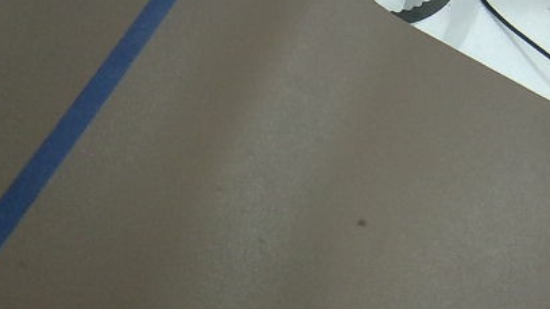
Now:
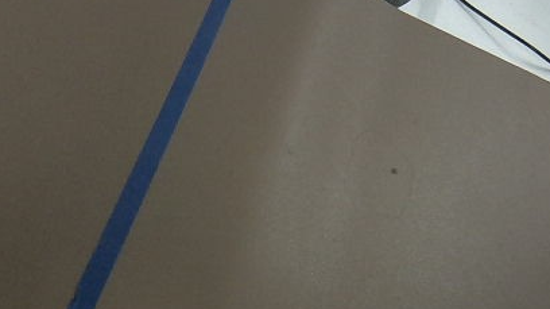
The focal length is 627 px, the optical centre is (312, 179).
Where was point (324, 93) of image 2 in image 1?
[283, 115]
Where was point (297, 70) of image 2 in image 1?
[252, 84]
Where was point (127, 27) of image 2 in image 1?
[37, 16]
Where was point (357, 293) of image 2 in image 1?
out of view
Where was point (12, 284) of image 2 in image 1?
out of view
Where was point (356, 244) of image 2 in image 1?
out of view
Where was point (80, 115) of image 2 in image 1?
out of view
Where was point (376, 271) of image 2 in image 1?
out of view
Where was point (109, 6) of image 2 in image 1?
out of view
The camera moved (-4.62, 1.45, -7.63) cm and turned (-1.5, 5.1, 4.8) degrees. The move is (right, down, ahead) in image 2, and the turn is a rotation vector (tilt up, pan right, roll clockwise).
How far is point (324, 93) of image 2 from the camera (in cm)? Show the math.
Match in image 1: (283, 115)
Lens distortion: small
With the camera's turn undone = (283, 115) rotated by (1.5, -5.1, -4.8) degrees = (221, 103)
Disparity in x = 221 − 324 = -103 px
Pixels from centre = 221 − 312 = -91 px
Depth = (focal length × move right − pixels from centre × move ahead) / disparity = (627 × (-4.62) − (-91) × (-7.63)) / (-103) = (-2896.74 − 694.33) / (-103) = -3591.07 / (-103) = 34.9 cm
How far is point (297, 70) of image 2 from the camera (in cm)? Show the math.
Match in image 1: (252, 84)
Lens distortion: small
With the camera's turn undone = (252, 84) rotated by (1.5, -5.1, -4.8) degrees = (186, 74)
Disparity in x = 186 − 297 = -111 px
Pixels from centre = 186 − 312 = -126 px
Depth = (focal length × move right − pixels from centre × move ahead) / disparity = (627 × (-4.62) − (-126) × (-7.63)) / (-111) = (-2896.74 − 961.38) / (-111) = -3858.12 / (-111) = 34.8 cm
